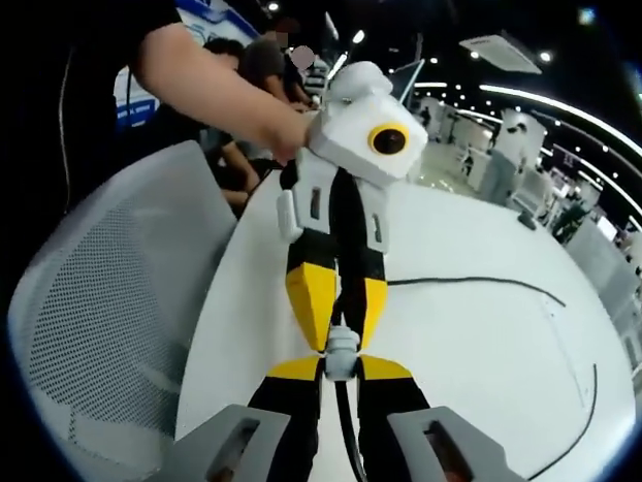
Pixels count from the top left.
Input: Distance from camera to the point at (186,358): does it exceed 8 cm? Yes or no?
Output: Yes.
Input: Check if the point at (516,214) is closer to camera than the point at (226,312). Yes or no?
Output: No.
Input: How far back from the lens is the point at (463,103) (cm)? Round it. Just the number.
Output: 381
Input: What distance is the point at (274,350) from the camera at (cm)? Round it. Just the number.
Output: 19
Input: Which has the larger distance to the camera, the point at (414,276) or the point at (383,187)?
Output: point at (414,276)
